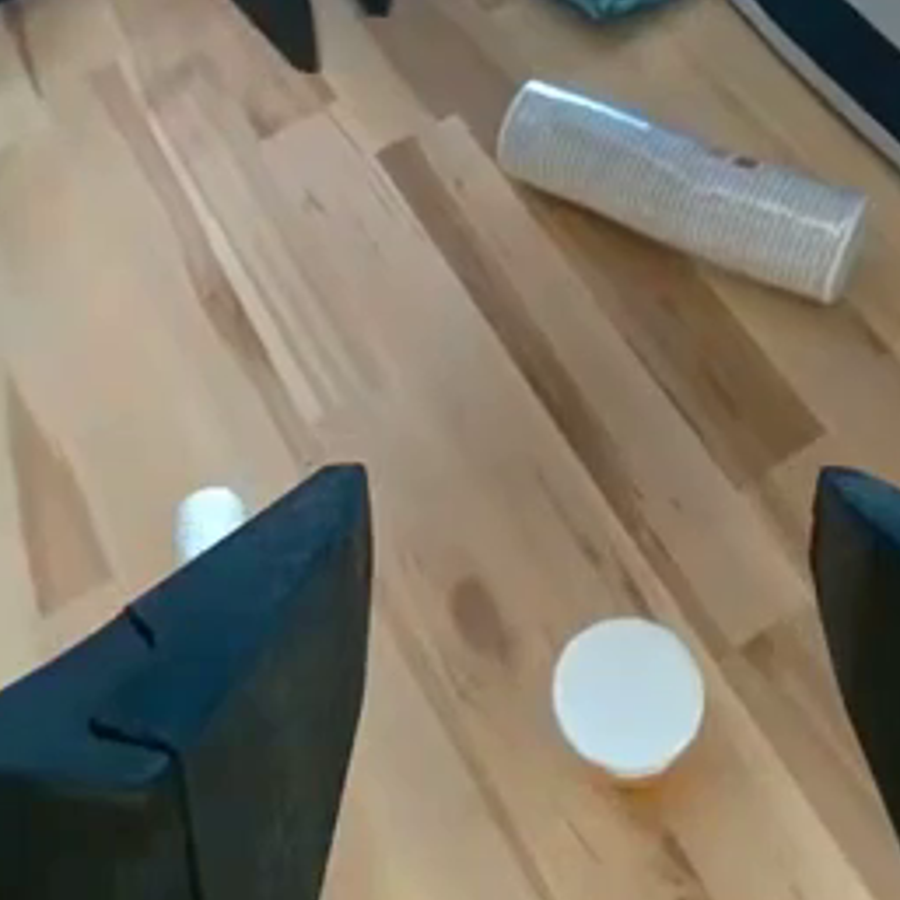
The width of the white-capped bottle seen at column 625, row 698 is 46mm.
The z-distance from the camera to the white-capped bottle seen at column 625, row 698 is 344mm.
